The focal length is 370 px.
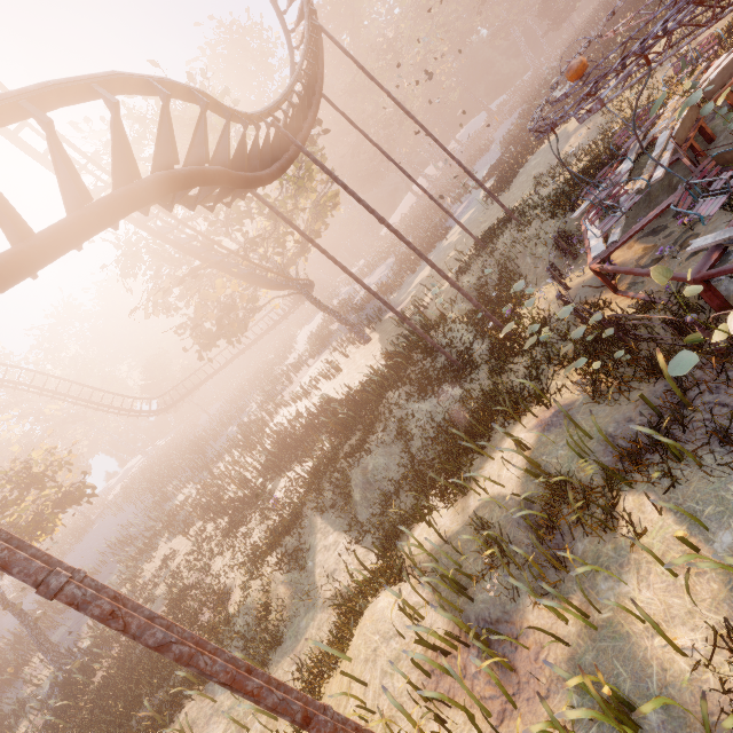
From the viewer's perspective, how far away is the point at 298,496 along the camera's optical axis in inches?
645

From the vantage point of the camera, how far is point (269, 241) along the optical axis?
28750 mm

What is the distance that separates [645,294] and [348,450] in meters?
10.8

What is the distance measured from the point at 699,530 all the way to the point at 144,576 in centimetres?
2607

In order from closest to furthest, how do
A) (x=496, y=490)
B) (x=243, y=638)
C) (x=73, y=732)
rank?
(x=496, y=490)
(x=243, y=638)
(x=73, y=732)

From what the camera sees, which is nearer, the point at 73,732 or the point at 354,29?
the point at 73,732

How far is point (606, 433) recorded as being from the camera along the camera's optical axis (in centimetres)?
674

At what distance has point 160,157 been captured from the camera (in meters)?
6.33

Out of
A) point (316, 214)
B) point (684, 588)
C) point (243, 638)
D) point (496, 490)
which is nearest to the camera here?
point (684, 588)

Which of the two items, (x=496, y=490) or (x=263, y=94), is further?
(x=263, y=94)

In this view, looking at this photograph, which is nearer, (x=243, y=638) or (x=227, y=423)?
(x=243, y=638)

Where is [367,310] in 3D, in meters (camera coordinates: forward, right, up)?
(33.75, 0.05, 5.12)

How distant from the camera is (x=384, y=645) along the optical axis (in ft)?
23.9

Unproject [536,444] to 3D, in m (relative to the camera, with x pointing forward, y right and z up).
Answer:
(7.95, 3.69, -1.70)

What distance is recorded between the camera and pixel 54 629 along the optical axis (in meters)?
24.6

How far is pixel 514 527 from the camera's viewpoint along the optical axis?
23.6 feet

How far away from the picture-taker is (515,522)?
7.24 meters

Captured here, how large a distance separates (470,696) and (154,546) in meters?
25.8

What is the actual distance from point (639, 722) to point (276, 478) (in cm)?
1800

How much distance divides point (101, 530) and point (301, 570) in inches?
1500

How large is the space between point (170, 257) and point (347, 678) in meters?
21.9

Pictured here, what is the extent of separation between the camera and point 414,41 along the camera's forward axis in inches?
2317

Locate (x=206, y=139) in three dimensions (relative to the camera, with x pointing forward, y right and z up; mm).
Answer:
(6992, -3048, 4337)
